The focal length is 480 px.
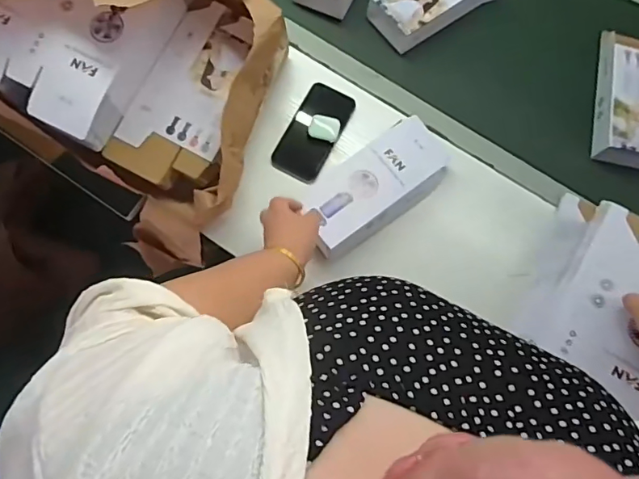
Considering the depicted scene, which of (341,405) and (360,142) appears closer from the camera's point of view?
(341,405)

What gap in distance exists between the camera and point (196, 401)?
24.2cm

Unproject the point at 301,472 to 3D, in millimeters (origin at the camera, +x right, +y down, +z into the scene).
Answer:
(-9, 105, 227)

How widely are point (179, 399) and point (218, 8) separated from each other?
2.118 ft

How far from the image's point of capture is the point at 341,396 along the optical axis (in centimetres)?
28.4

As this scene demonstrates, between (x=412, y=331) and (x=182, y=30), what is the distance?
59.1cm

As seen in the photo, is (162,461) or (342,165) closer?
(162,461)

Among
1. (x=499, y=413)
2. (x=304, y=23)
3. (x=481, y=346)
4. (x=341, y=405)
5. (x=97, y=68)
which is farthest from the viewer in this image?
(x=304, y=23)

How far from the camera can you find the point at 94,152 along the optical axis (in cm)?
67.1

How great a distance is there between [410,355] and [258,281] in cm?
22.7

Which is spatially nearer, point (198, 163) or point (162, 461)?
point (162, 461)

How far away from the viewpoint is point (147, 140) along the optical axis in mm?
684

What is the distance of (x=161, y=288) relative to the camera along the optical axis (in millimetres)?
434

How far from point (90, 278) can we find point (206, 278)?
0.91 meters

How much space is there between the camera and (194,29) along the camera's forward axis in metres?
0.71

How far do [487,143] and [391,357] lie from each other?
549mm

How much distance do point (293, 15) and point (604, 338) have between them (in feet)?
2.20

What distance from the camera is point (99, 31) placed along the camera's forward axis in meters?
0.62

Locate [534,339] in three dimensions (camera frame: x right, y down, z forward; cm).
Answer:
(27.9, 12.9, 65.4)

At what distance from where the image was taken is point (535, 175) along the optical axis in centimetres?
77.5

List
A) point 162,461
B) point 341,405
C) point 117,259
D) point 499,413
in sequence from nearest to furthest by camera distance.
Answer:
point 162,461 < point 341,405 < point 499,413 < point 117,259

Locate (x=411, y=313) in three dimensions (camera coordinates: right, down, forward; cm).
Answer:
(6.5, 5.2, 35.2)

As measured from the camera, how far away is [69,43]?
62.1 cm
